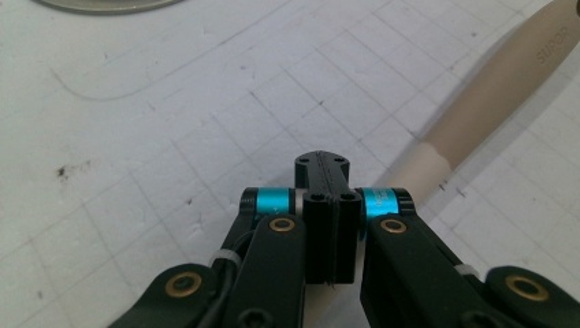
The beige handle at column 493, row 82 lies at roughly 0.115m from the camera.
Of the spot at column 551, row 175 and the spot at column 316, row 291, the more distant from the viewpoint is the spot at column 551, row 175.
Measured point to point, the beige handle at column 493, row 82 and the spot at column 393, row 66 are 0.042m apart.
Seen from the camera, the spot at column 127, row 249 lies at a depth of 0.106m.
